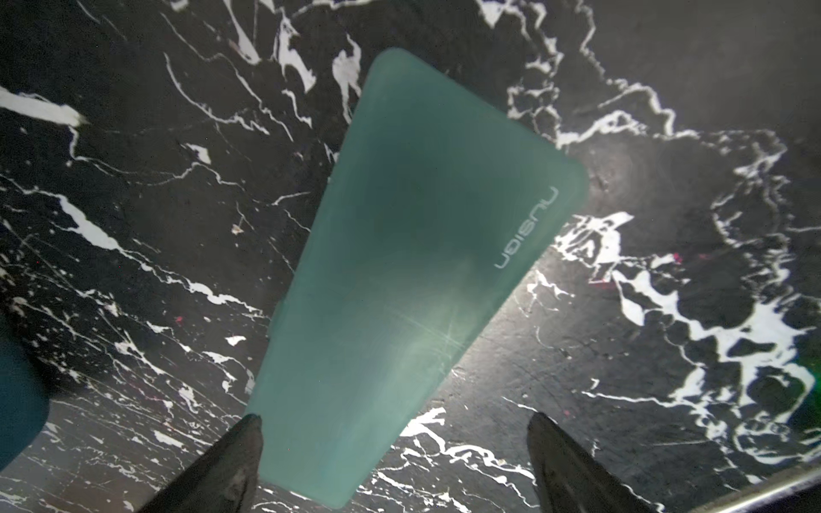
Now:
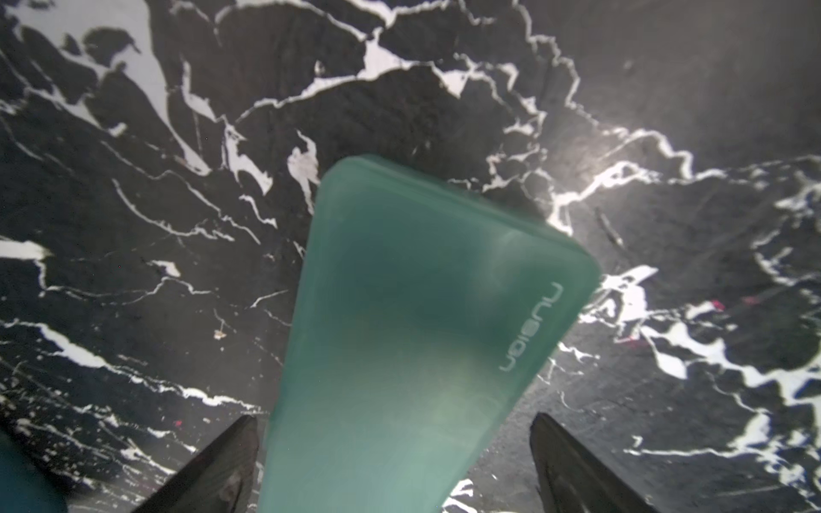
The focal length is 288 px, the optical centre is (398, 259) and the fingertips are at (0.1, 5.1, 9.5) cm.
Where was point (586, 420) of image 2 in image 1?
[554, 358]
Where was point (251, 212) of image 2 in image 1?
[290, 108]
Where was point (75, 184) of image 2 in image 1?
[126, 52]
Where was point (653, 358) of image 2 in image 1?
[618, 302]
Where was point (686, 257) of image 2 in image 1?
[657, 209]
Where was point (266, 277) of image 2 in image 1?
[292, 176]
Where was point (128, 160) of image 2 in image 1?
[183, 36]
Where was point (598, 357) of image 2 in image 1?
[573, 295]
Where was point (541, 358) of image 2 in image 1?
[529, 263]
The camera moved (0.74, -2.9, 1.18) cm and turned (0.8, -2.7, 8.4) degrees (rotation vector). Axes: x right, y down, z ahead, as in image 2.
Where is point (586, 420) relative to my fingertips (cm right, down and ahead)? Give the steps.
Same point in image 1: (554, 358)
Lens distortion: small
Corrected for the turn = (554, 358) rotated by (-0.8, 2.7, -8.4) degrees = (586, 340)
Parallax in y = 340 - 420 = -80 px
Pixels from centre = 340 - 259 = 81 px
Depth = (focal length * move down - pixels from centre * move ahead) / parallax = (288 * (-2.9) - 81 * 1.18) / (-80) = (-835.2 - 95.58) / (-80) = -930.78 / (-80) = 11.6 cm
Right of the camera: about 7.6 cm
Down from the camera: about 6.1 cm
From the fingertips = (right, down, depth) - fingertips = (7.6, 6.1, 11.6) - (0.1, 5.1, 9.5) = (7.5, 1.0, 2.1) cm
Between the fingers? no
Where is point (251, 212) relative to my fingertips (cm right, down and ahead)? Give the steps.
Same point in image 1: (290, 108)
Lens distortion: small, but non-square pixels can throw off triangulation
Depth by eye: about 9.4 cm
Right of the camera = (x - centre x) * depth / focal length = (251 - 398) * 9.4 / 288 = -4.8 cm
Down from the camera = (y - centre y) * depth / focal length = (212 - 259) * 9.4 / 288 = -1.5 cm
From the fingertips = (right, down, depth) - fingertips = (-4.8, -1.5, 9.4) - (0.1, 5.1, 9.5) = (-4.9, -6.6, -0.1) cm
Between the fingers? no
